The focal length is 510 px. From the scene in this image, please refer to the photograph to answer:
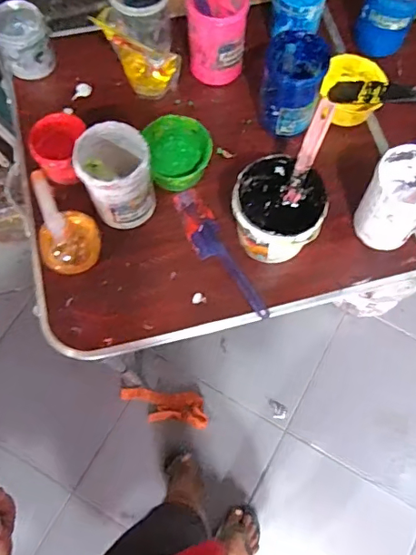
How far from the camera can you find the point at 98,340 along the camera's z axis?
75.0 centimetres

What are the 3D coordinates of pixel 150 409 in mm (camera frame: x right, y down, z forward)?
(-153, 351, 1374)

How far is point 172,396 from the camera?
1.38m

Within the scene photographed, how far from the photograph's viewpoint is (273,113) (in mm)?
791

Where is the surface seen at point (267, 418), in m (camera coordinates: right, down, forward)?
(0.158, 0.373, 1.359)

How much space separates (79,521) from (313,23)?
1236mm

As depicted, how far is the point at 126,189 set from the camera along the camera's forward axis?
0.69 metres

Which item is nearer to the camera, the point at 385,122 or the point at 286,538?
the point at 385,122

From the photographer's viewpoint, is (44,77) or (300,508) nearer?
(44,77)

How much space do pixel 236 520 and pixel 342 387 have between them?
0.44 meters

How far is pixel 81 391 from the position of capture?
1406 mm

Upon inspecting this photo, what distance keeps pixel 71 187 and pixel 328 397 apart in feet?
3.01

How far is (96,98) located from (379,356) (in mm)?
1012

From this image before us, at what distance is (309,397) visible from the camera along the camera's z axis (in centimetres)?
138.4

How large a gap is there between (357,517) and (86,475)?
0.70 meters

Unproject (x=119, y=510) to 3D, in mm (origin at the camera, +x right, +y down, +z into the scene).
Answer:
(-219, 578, 1297)

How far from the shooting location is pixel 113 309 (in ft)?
2.52

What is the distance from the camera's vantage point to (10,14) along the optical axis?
2.678 feet

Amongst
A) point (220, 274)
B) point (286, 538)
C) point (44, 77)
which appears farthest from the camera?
point (286, 538)

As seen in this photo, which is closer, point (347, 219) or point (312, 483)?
point (347, 219)

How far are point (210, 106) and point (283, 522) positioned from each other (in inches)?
40.49

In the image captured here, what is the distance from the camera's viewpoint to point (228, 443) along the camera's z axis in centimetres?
133.5

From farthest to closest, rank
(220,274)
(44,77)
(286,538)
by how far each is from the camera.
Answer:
(286,538)
(44,77)
(220,274)
